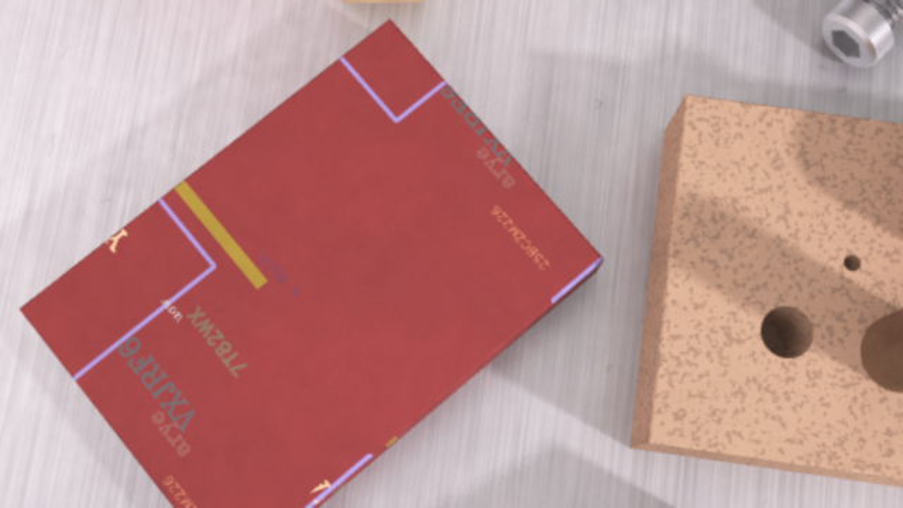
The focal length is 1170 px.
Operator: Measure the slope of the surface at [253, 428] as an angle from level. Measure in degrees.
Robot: 0
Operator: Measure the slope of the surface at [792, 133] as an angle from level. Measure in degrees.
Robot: 0
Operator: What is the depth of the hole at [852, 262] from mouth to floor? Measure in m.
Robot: 0.008
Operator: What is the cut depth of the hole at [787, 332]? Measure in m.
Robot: 0.025
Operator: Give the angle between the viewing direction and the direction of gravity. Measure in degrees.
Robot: 12
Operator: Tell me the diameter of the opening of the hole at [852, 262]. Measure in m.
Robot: 0.004
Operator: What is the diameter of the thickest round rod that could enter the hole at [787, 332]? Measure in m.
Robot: 0.013
